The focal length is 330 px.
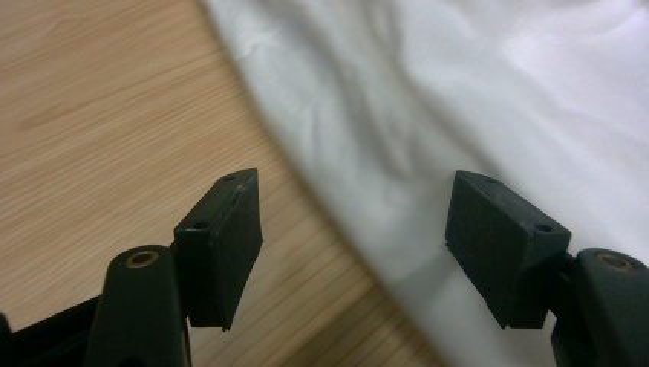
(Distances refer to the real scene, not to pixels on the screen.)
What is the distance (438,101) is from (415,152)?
2.9 centimetres

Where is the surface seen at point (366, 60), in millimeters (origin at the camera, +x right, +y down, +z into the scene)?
(20, -60, 161)

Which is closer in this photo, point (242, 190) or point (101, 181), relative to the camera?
point (242, 190)

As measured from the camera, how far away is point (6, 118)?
15.4 cm

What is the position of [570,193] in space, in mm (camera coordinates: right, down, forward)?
(97, 4, 130)

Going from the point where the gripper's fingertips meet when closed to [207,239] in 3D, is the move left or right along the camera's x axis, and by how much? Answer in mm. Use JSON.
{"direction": "left", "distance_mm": 34}

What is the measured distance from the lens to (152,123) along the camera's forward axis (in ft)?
0.50

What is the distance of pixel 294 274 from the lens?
12.3 centimetres

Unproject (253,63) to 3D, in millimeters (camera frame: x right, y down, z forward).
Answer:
(-36, -61, 167)

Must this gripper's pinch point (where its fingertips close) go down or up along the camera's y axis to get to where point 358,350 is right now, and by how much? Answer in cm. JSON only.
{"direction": "down", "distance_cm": 4.9}

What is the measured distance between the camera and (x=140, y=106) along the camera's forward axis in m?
0.16

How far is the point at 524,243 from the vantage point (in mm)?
70

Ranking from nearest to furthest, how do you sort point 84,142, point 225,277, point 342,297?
point 225,277
point 342,297
point 84,142

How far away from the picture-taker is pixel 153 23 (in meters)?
0.18

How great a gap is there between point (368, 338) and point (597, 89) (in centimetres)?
15.6

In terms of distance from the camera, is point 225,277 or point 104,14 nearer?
point 225,277

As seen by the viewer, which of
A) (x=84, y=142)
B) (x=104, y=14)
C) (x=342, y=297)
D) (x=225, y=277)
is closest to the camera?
(x=225, y=277)

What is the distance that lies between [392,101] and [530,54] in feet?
0.27

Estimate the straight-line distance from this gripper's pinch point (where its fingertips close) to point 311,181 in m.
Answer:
0.03

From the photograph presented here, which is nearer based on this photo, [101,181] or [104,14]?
[101,181]

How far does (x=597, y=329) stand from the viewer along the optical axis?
53mm

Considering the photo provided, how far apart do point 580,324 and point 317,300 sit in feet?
0.25

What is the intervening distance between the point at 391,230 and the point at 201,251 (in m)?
0.08

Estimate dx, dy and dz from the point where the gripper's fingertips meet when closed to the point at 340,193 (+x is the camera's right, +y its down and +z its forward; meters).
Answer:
(-0.003, -0.004, 0.020)

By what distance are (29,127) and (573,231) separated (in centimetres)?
22.7

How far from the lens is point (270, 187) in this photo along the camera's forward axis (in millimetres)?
139

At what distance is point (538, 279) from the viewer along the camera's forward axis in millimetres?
71
